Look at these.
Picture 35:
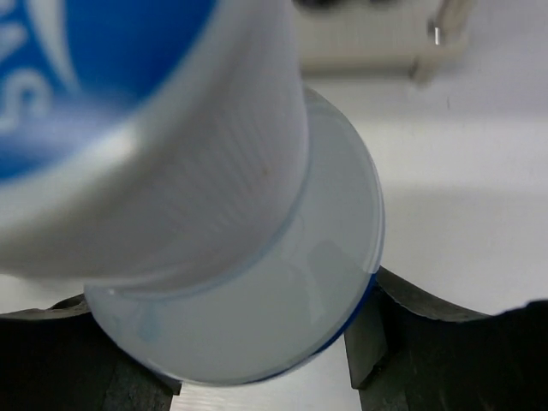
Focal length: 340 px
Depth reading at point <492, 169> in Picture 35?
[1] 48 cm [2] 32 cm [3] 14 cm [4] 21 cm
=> 2
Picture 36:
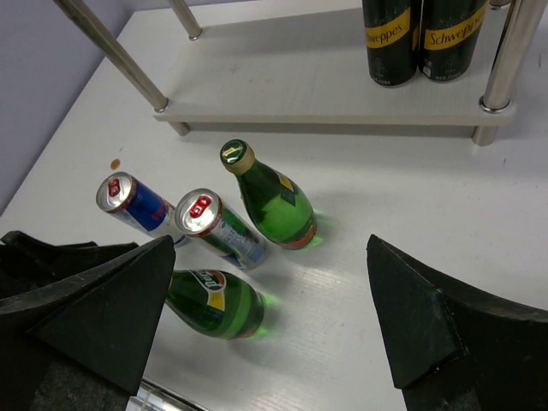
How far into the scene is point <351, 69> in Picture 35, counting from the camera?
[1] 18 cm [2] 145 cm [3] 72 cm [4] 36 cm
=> 4
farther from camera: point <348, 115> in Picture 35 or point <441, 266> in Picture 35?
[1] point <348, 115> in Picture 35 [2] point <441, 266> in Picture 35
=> 1
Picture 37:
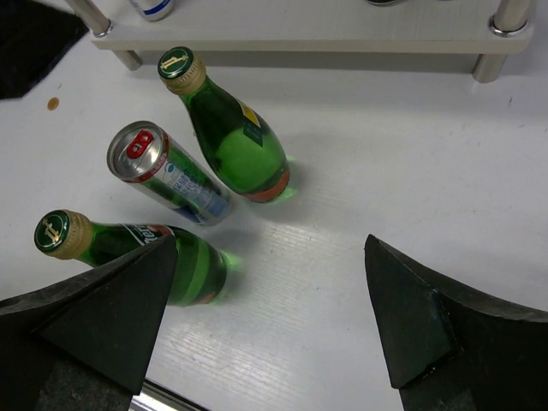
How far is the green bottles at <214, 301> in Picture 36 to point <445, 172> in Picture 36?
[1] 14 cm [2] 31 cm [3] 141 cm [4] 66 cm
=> 2
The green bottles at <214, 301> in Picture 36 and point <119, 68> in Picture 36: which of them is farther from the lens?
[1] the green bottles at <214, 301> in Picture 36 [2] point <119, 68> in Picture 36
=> 2
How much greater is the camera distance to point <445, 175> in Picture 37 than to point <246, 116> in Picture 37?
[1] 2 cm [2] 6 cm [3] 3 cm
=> 2
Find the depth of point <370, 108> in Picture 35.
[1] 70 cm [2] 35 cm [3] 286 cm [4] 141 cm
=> 2
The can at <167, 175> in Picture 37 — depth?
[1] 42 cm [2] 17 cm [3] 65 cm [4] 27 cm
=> 4
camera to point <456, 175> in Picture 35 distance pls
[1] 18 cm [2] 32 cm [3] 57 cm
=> 2
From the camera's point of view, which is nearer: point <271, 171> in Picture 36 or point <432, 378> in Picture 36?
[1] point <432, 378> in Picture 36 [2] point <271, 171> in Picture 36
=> 1
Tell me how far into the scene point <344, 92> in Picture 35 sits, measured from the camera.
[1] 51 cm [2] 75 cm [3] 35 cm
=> 3
